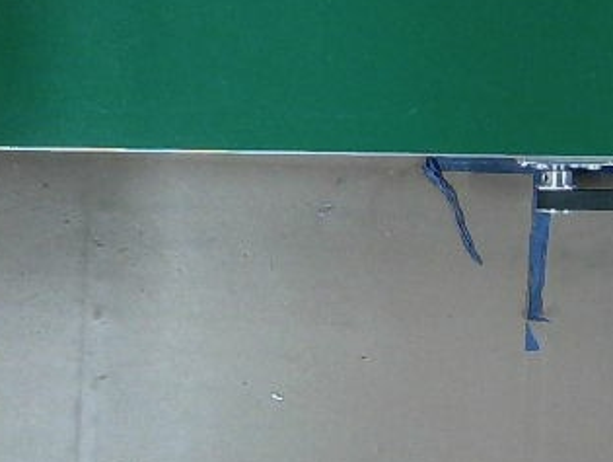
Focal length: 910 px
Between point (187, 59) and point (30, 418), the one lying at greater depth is point (30, 418).
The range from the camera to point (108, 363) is 0.522 m.
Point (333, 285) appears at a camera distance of 0.505 m.
